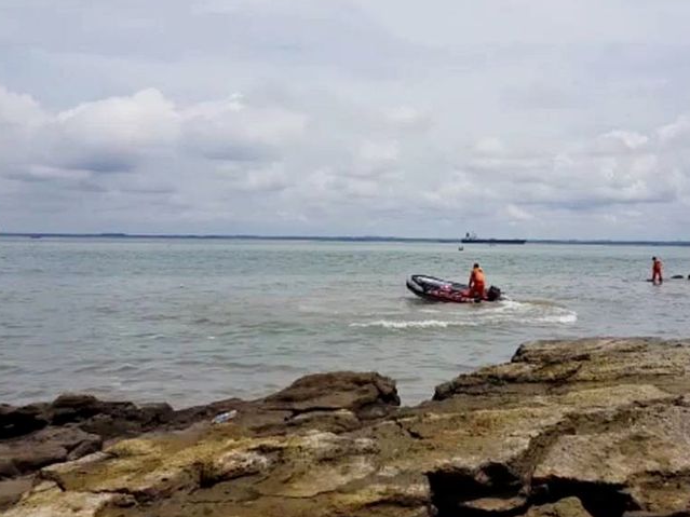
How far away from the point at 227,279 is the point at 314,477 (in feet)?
169

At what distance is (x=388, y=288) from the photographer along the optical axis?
46022 mm

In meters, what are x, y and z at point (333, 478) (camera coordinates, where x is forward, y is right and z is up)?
(5.58, -0.08, -1.44)

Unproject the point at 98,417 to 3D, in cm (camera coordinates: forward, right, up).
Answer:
(1039, -298, -192)

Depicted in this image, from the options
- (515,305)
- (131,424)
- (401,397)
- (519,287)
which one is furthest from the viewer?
(519,287)

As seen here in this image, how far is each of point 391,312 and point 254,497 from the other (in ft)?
83.3

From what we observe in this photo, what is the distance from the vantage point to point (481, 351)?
19860 mm

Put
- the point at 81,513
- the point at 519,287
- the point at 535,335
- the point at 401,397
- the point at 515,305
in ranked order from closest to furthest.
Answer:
1. the point at 81,513
2. the point at 401,397
3. the point at 535,335
4. the point at 515,305
5. the point at 519,287

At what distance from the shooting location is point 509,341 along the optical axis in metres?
22.0

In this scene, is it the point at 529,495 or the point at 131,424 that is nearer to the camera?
the point at 529,495

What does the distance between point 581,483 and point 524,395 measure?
298 cm

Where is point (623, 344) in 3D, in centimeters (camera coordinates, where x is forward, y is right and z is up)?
(1039, 341, -106)

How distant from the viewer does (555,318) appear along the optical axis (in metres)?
28.2

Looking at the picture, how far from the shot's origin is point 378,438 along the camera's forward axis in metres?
6.59

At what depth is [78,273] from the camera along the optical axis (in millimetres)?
60854

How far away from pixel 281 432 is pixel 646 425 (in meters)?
2.99

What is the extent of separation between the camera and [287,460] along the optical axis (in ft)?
19.5

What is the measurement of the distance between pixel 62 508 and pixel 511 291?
4052 centimetres

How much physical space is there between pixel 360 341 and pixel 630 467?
52.3 ft

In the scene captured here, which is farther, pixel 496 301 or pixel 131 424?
pixel 496 301

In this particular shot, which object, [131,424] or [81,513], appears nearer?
[81,513]

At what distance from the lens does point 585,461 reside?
5.88 metres

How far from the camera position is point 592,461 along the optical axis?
5879 mm
